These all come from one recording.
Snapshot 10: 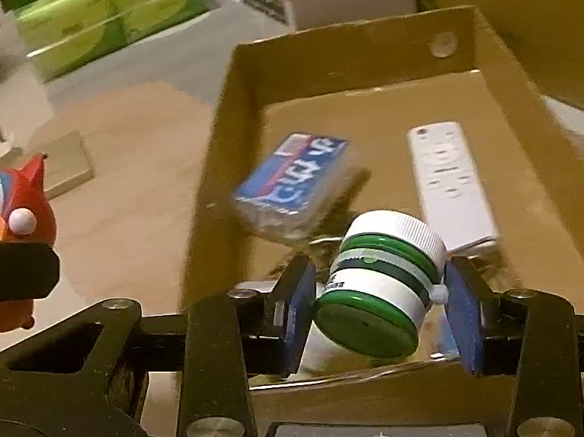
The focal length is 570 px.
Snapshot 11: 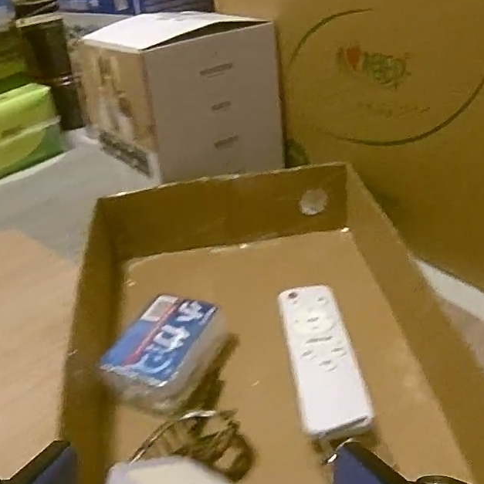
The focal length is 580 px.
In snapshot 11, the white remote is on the right.
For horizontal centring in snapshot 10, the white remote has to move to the left.
